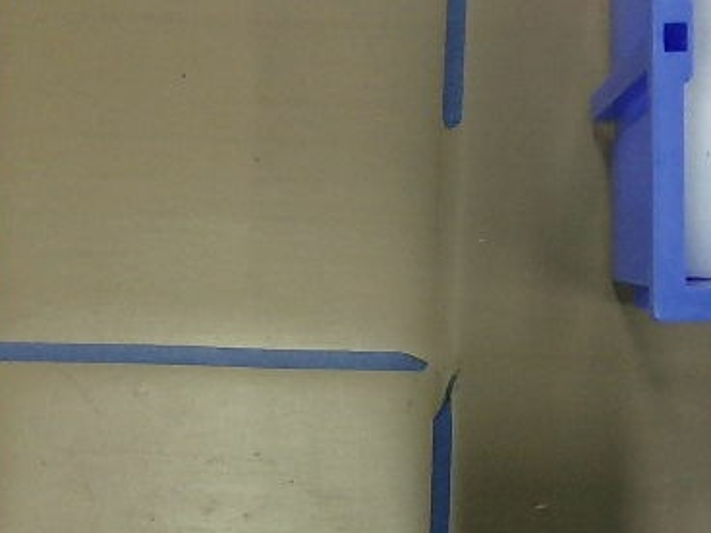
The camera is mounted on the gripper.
So how far is the spot at pixel (657, 477) from the spot at pixel (474, 338)?
[1] 1.1 centimetres [2] 5.3 centimetres [3] 2.4 centimetres [4] 11.6 centimetres
Answer: 4
How far does the camera sit from the spot at pixel (47, 329)?
[1] 46.5 centimetres [2] 86.4 centimetres [3] 25.1 centimetres [4] 13.5 centimetres
Answer: 1
Distance from the spot at pixel (64, 246) to the spot at pixel (406, 188)?
[1] 17.5 centimetres [2] 36.2 centimetres
Answer: 1
Check whether the distance from the camera to the spot at pixel (302, 477) is below 100 centimetres.
[1] No [2] Yes
Answer: 2
how far away is the spot at pixel (0, 491) from the camera in this shot
[1] 67.4 centimetres [2] 32.4 centimetres [3] 46.7 centimetres [4] 97.2 centimetres
Answer: 3
Could you estimate how far the spot at pixel (406, 188) is from the camera?
[1] 17.0 centimetres [2] 44.8 centimetres [3] 27.6 centimetres
Answer: 2
How far away does the spot at pixel (474, 338) sit from the point where this was shot?
[1] 44.4 centimetres [2] 86.0 centimetres
Answer: 1
What's the camera's distance to the spot at pixel (657, 477)?
[1] 19.9 centimetres [2] 94.7 centimetres [3] 9.1 centimetres [4] 43.4 centimetres
Answer: 4
